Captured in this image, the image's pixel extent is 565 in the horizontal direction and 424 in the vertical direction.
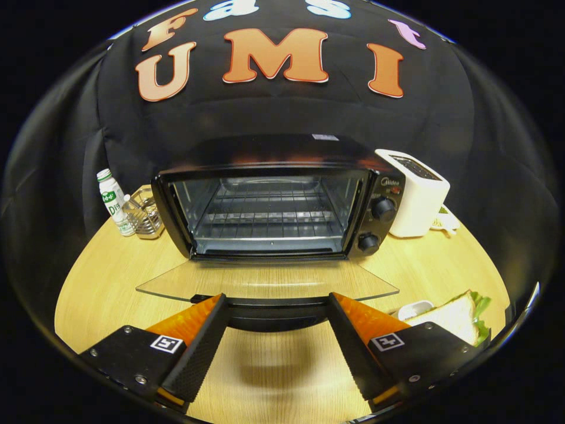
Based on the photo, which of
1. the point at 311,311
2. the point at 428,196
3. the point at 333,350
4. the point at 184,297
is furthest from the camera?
the point at 428,196

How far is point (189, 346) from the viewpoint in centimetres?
6.4

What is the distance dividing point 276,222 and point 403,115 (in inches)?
26.16

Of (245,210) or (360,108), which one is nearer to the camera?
(245,210)

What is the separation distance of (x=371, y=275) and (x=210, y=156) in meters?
0.334

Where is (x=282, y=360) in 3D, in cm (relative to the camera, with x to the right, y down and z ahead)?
(0.2, 21.5, 17.4)

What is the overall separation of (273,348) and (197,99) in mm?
776

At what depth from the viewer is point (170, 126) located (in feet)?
1.884

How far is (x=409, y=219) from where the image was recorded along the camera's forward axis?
33.1cm

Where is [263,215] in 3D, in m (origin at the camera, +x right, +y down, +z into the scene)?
(-0.037, 0.008, 0.373)

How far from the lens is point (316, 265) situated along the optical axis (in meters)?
0.316

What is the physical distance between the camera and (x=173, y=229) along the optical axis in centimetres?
24.5

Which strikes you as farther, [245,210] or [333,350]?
[245,210]

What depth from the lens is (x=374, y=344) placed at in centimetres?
6.0

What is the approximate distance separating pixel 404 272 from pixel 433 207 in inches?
6.37

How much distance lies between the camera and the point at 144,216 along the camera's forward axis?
325 mm

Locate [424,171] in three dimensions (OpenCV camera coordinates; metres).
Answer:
(0.313, -0.107, 0.333)

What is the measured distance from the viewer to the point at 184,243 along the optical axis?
0.266 m

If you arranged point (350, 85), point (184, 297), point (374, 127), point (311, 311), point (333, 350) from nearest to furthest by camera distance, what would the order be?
point (311, 311) → point (333, 350) → point (184, 297) → point (350, 85) → point (374, 127)

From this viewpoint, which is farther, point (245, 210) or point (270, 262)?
point (245, 210)

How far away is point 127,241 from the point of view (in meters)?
0.350

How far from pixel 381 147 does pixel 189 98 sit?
2.366ft

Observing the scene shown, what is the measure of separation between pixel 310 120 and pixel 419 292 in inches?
24.19
